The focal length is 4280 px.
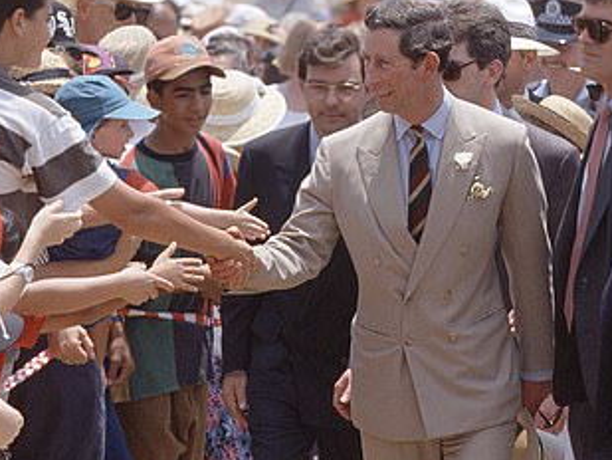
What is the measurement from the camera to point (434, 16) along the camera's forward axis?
14.0 meters

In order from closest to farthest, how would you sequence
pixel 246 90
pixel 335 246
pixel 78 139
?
pixel 78 139
pixel 335 246
pixel 246 90

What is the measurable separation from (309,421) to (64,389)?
4.81ft

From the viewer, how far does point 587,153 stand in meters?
13.6

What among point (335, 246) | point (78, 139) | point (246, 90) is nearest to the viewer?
point (78, 139)

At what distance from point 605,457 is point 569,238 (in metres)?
0.88

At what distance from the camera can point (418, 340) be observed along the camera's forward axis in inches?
537

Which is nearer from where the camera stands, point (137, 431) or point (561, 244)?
point (561, 244)

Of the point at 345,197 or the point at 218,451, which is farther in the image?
the point at 218,451

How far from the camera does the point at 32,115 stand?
1236cm

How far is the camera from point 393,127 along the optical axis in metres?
14.0

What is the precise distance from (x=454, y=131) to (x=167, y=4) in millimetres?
11162

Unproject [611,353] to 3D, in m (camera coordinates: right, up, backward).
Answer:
(0.91, -0.37, -12.75)

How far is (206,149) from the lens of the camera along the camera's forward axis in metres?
16.2

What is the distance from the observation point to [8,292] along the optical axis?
39.0 feet

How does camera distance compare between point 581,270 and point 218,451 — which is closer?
point 581,270

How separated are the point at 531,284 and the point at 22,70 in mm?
1767

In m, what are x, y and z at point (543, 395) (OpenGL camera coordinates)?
(0.76, -0.53, -13.72)

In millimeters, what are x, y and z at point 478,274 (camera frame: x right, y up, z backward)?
(553, -143, -13720)

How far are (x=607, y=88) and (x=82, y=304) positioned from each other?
9.79 ft

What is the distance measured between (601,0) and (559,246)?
1586 millimetres

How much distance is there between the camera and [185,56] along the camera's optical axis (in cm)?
1572

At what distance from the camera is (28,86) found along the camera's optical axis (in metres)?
13.3
